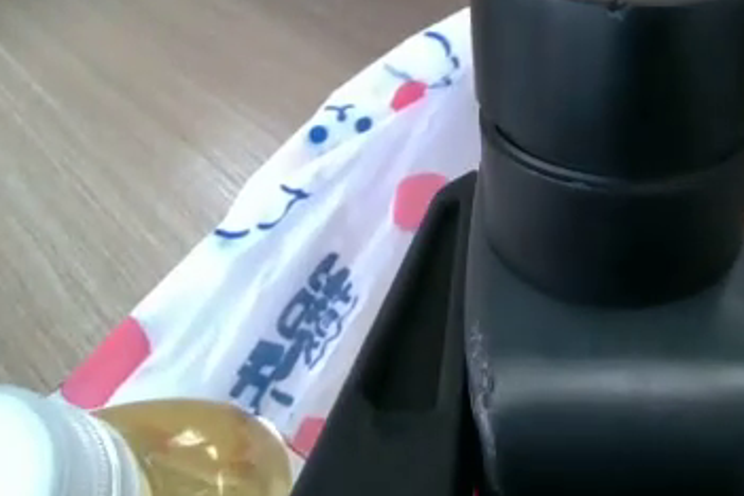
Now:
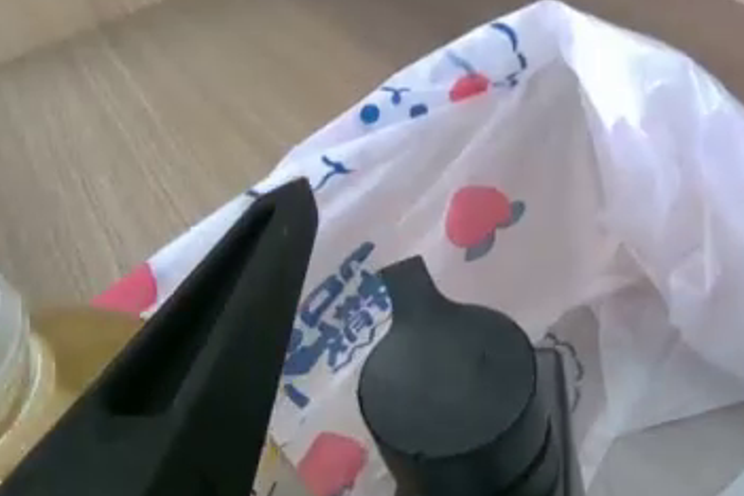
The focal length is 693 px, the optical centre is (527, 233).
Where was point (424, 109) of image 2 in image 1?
[369, 122]
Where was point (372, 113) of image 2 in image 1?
[320, 133]
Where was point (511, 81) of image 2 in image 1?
[446, 81]
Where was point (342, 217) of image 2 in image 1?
[308, 240]
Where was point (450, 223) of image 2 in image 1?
[396, 212]
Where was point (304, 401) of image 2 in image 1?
[289, 400]
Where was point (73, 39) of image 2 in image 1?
out of view
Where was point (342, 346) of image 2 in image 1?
[314, 343]
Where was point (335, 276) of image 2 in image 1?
[305, 289]
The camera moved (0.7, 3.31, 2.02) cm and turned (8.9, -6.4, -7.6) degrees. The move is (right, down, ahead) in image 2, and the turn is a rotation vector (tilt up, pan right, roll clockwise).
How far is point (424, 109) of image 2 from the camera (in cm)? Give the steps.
In image 1: (369, 122)
Lens distortion: small
With the camera's turn undone = (369, 122) rotated by (-8.9, 6.4, 7.6) degrees = (459, 217)
Parallax in y = 217 - 109 = 108 px
Pixels from centre = 217 - 233 = -16 px
Depth = (focal length * move down - pixels from centre * move ahead) / parallax = (693 * 3.31 - (-16) * 2.02) / 108 = (2293.83 - (-32.32)) / 108 = 2326.15 / 108 = 21.5 cm
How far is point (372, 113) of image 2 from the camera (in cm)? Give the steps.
In image 1: (320, 133)
Lens distortion: small
With the camera's turn undone = (320, 133) rotated by (-8.9, 6.4, 7.6) degrees = (411, 222)
Parallax in y = 222 - 113 = 109 px
Pixels from centre = 222 - 233 = -11 px
Depth = (focal length * move down - pixels from centre * move ahead) / parallax = (693 * 3.31 - (-11) * 2.02) / 109 = (2293.83 - (-22.22)) / 109 = 2316.05 / 109 = 21.2 cm
